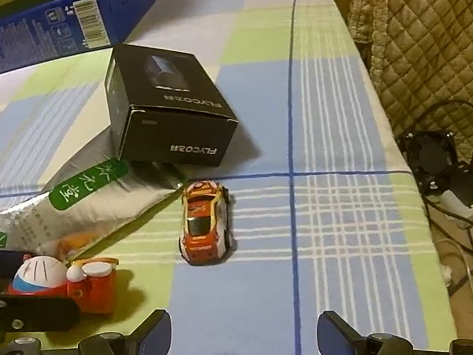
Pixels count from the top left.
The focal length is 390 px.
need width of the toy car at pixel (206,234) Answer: 28 mm
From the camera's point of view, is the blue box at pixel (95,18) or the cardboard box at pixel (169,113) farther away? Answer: The blue box
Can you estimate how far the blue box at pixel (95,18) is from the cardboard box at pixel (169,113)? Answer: 316 mm
